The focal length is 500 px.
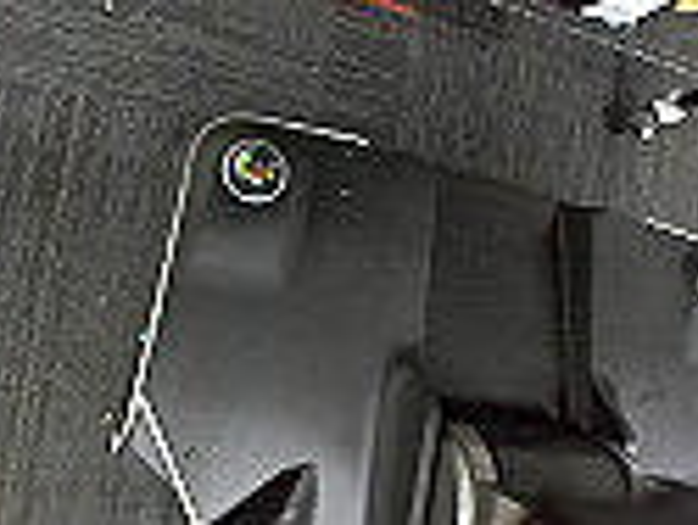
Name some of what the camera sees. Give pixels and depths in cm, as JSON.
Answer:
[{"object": "dark carpet floor", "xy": [36, 282], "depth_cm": 61.9}]

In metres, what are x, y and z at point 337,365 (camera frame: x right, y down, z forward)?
(-0.009, 0.086, 0.417)

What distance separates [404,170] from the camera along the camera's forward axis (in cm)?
48.0

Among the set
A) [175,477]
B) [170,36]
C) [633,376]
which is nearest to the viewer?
[175,477]

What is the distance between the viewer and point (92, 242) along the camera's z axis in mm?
638

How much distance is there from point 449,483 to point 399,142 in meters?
0.525

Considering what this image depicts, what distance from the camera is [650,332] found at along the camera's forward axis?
52.7 centimetres

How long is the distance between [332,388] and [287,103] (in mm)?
455

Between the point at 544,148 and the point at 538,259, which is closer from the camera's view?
the point at 538,259

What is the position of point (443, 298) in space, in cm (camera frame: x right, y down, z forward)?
(9.6, 3.7, 49.8)

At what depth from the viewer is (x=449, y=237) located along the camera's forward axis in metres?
0.520

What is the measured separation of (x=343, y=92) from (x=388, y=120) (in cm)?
7.8

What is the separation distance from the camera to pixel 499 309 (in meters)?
0.514

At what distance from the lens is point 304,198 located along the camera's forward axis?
44.0cm

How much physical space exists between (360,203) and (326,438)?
20.5 cm

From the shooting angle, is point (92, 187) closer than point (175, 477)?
No

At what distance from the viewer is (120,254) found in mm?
646

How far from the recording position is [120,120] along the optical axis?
65.6 cm
